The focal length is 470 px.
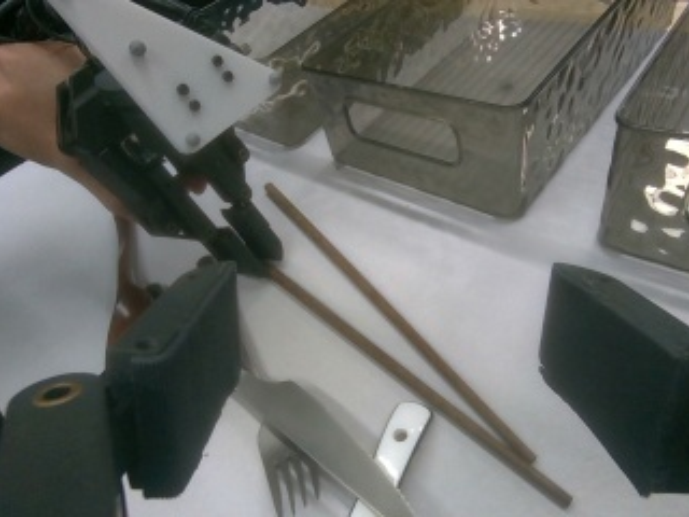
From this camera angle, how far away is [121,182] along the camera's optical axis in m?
0.22

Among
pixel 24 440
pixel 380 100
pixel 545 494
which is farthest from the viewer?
pixel 380 100

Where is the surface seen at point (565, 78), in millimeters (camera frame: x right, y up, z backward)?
(115, 93, -241)

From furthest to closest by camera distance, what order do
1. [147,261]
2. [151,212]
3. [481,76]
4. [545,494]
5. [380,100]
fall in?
1. [481,76]
2. [147,261]
3. [380,100]
4. [151,212]
5. [545,494]

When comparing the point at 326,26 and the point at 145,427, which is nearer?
the point at 145,427

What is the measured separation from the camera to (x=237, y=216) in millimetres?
277

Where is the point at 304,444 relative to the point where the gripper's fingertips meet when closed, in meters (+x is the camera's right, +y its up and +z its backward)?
(-0.027, -0.074, -0.091)

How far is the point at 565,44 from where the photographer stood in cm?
38.2

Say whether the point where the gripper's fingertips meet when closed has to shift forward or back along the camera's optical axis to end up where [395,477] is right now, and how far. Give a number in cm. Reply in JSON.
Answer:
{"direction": "forward", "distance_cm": 7.3}

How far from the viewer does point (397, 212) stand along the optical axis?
0.995 ft

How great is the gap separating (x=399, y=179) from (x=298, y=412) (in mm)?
169

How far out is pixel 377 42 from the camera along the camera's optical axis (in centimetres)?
34.8

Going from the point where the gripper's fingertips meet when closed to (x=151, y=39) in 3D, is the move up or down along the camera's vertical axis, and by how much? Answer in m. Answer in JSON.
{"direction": "up", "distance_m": 0.094}

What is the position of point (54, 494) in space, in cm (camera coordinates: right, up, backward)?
(-3.0, -2.4, -4.8)

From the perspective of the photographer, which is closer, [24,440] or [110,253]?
[24,440]

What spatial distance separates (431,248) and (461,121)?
0.243 ft

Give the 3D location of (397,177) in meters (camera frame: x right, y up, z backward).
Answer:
(0.035, 0.054, -0.314)

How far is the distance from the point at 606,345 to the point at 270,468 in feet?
0.56

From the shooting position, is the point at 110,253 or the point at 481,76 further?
the point at 481,76

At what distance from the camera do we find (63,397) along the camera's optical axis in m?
0.06

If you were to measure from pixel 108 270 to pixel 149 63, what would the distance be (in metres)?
0.19

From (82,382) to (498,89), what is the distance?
14.47 inches

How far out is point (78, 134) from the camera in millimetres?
205

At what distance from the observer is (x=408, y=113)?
26.3 cm

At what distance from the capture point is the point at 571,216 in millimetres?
265

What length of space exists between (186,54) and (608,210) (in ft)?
0.68

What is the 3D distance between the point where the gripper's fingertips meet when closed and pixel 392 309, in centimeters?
14.3
